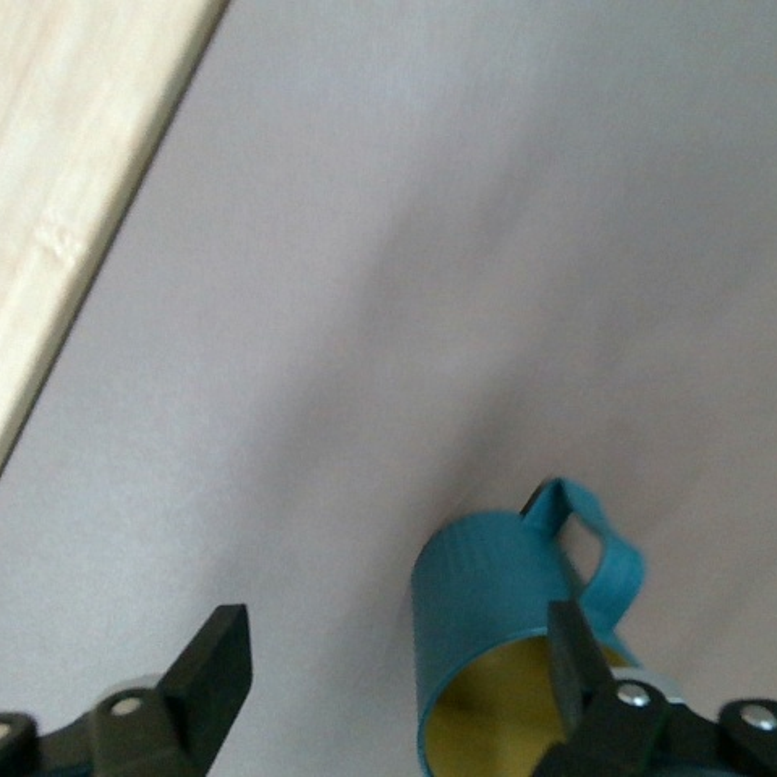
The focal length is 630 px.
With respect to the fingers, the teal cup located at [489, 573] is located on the right.
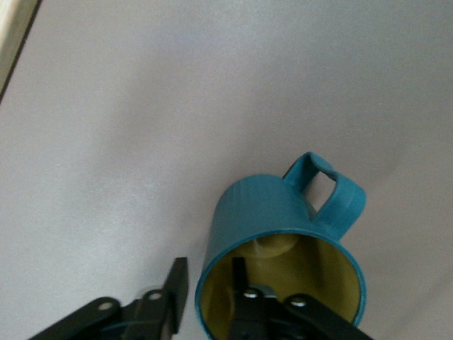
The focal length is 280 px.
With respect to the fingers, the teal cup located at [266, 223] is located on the right.
